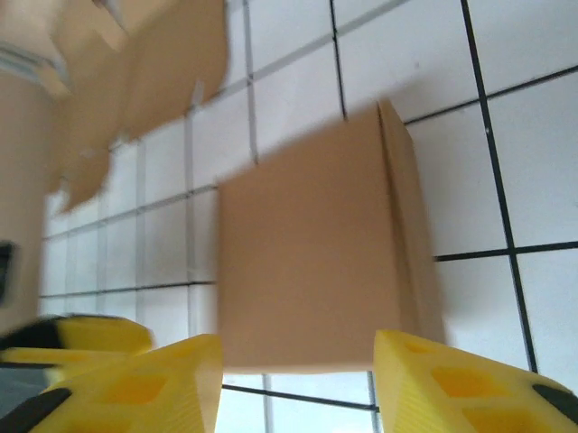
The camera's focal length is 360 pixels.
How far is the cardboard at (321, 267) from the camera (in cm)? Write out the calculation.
True size: about 14.8 cm
Endpoints: (299, 139), (339, 370)
Size in pixels = sqrt((339 - 299)^2 + (370 - 139)^2) = 234 px
Distance = focal length * true size / size in pixels = 360 * 14.8 / 234 = 22.8 cm
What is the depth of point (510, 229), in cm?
21.3
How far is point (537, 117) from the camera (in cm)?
21.1
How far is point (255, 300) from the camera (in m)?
0.23
